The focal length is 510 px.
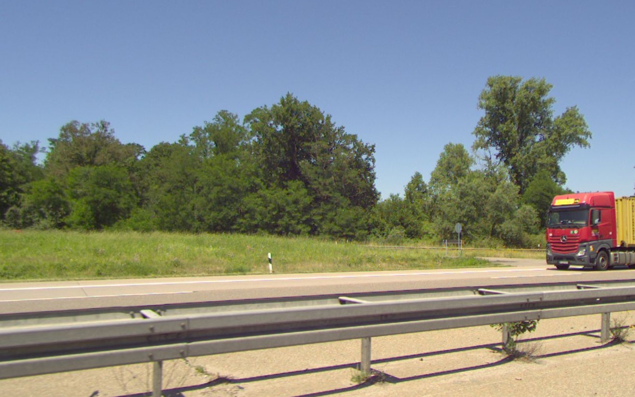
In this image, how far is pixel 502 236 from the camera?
71.6 m

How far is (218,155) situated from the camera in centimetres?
7930

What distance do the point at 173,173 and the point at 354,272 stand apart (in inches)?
2396

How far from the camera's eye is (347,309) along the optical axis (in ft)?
14.6

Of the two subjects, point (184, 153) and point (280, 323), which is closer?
point (280, 323)

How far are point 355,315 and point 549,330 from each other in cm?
416

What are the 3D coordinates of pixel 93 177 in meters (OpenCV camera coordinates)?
(-33.20, -2.88, 77.24)

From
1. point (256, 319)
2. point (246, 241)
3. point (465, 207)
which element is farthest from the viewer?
point (465, 207)

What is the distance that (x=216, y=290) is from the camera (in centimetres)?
1346

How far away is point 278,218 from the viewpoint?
73.7 metres

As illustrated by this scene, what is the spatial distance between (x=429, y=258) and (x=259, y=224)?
44.8m

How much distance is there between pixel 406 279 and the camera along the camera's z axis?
17.0 metres

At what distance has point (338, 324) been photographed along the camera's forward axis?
4458 mm

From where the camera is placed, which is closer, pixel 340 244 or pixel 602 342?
pixel 602 342

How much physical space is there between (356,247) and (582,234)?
14.1m

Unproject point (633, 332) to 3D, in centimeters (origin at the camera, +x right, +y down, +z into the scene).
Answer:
(452, 183, 707)

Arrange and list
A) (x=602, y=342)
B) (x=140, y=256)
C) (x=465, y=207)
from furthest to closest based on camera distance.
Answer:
1. (x=465, y=207)
2. (x=140, y=256)
3. (x=602, y=342)

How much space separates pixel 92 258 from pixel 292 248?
12.2 meters

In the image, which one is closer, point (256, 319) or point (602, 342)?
point (256, 319)

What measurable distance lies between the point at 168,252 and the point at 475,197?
55.0 metres

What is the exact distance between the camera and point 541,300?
5.84m

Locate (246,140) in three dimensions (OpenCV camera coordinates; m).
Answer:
(-11.02, -8.58, 80.38)

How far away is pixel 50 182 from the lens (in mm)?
78518
